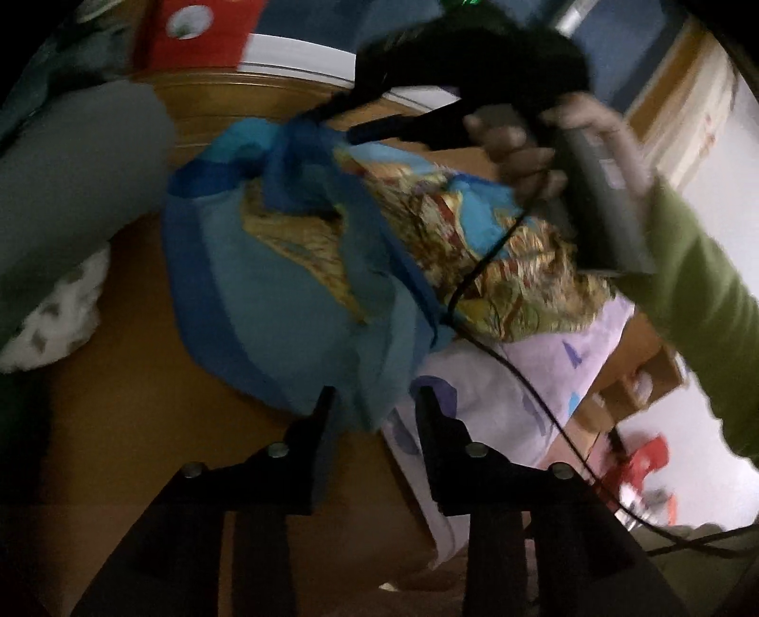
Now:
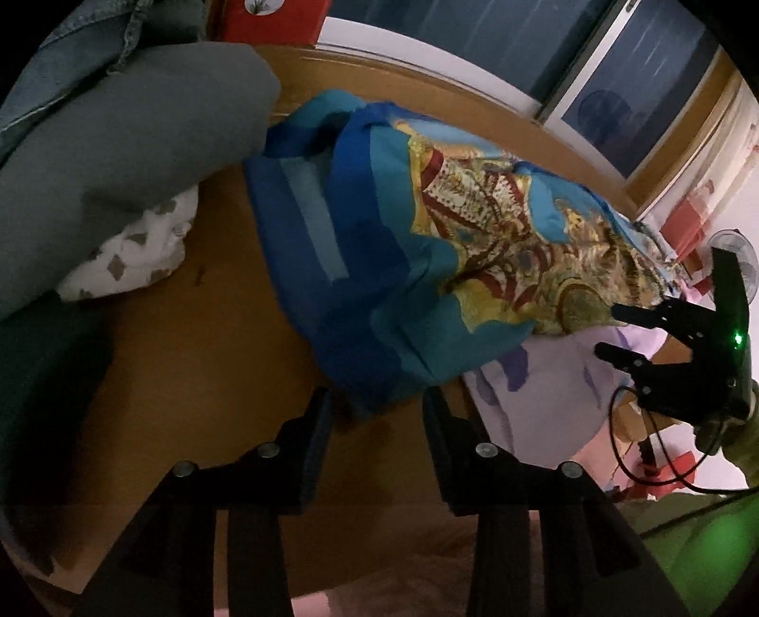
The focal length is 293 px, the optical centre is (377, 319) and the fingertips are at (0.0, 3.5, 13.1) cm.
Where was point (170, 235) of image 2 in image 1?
[80, 304]
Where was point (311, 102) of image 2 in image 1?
[224, 135]
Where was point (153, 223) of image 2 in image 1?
[65, 294]
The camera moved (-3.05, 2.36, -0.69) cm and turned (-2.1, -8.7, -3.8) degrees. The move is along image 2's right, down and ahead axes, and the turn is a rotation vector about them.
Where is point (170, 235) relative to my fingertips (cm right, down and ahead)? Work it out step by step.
Same point in image 1: (80, 304)
Lens distortion: too large to triangulate
Depth ≈ 12.6 cm
Right of the camera ≈ -11.4 cm
Down from the camera ≈ -4.6 cm
From the fingertips = (right, down, depth) - fingertips = (-11.4, -4.6, 12.6) - (0.0, 3.5, 13.1) = (-11.4, -8.1, -0.5) cm
Would closing now pinch that exact spot? no
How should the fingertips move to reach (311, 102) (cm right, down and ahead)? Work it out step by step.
Same point in image 1: (224, 135)
Lens distortion: too large to triangulate
Depth ≈ 19.7 cm
Right of the camera ≈ -5.7 cm
Down from the camera ≈ -18.8 cm
From the fingertips = (right, down, depth) - fingertips = (-5.7, -18.8, 19.7) - (0.0, 3.5, 13.1) = (-5.7, -22.3, 6.6) cm
Would closing now pinch that exact spot? no
